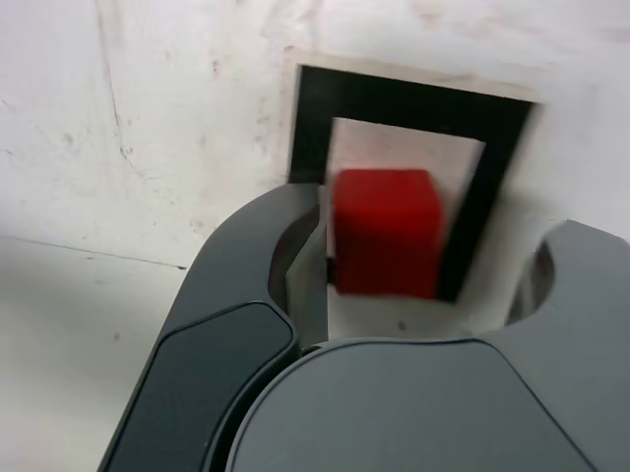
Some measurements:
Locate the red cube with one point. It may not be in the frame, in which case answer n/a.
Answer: <386, 231>
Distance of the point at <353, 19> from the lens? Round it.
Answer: About 14 cm from the camera.
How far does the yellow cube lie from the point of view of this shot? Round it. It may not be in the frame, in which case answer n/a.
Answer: n/a
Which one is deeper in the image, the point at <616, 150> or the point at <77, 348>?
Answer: The more distant is the point at <77, 348>.
